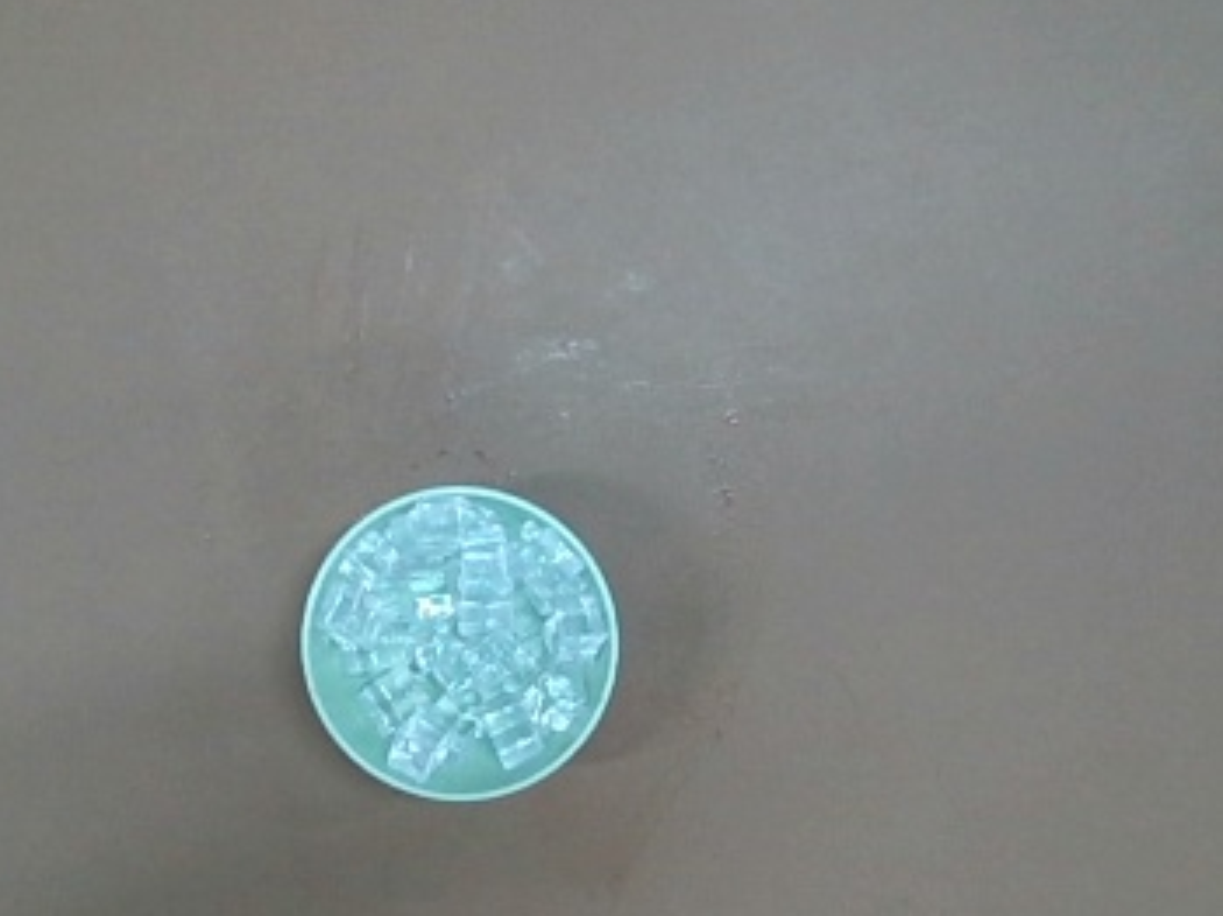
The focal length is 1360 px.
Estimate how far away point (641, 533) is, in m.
0.624
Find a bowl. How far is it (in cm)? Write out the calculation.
Location: (323, 687)
Endpoints: (302, 645), (620, 645)
Apparent size = 620 - 302 = 318 px
Real size ≈ 13.5 cm
Distance from the camera = focal length · real size / apparent size = 1360 · 13.5 / 318 = 57.7 cm
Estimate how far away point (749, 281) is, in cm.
61.9
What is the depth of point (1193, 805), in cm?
63.1
